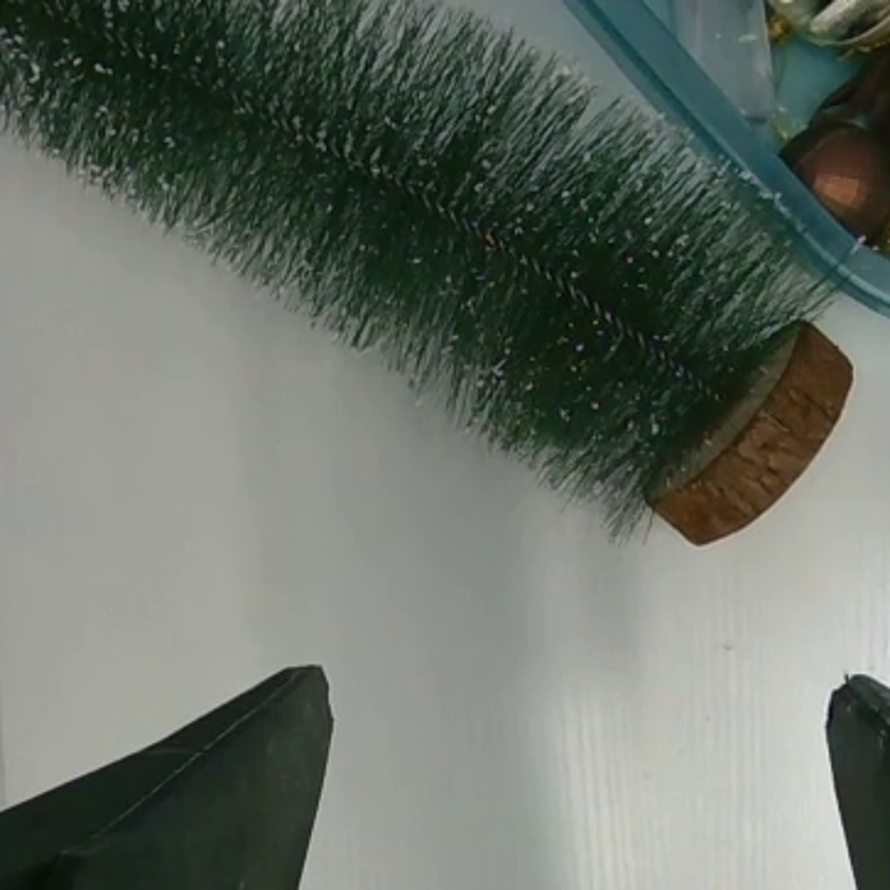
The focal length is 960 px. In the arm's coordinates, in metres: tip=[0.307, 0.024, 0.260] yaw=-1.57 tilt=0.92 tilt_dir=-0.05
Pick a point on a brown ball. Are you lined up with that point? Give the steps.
Brown ball: at (839, 160)
Where the gripper would land if it went straight down: (543, 652)
Gap right in the picture ≈ 0.111 m
Gap up in the picture ≈ 0.183 m
Picture right, in the arm's axes = (cos(yaw), sin(yaw)) = (cos(-1.57), sin(-1.57)) = (0.001, -1.000)
Picture up, in the arm's axes = (-sin(yaw), cos(yaw)) = (1.000, 0.001)
Move = gap right × picture right + gap up × picture up = 0.111 × (0.001, -1.000) + 0.183 × (1.000, 0.001) = (0.183, -0.111) m
Goal = tip + move = (0.307, 0.024) + (0.183, -0.111) = (0.490, -0.087) m
Distance to move = √(0.183² + (-0.111)²) = 0.214 m
Lined up (within 0.02 m)? 0.214 ≥ 0.02, so no
